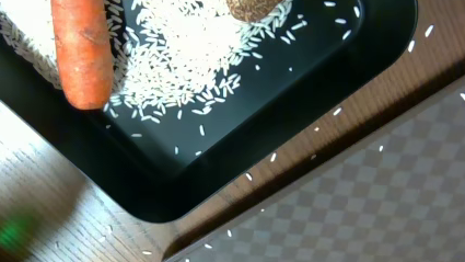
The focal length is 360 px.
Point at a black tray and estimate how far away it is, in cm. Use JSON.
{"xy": [158, 183], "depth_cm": 24.2}
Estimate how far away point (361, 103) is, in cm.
22.6
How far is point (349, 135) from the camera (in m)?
0.24
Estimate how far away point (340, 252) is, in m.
0.28
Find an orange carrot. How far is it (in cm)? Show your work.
Position in the image: (82, 41)
Endpoints: (56, 43), (108, 38)
Size in the image = √((108 - 56)² + (43 - 38)²) = 52 px
True size ≈ 2.6 cm
Distance = focal length · true size / size in the image = 360 · 2.6 / 52 = 18.0 cm
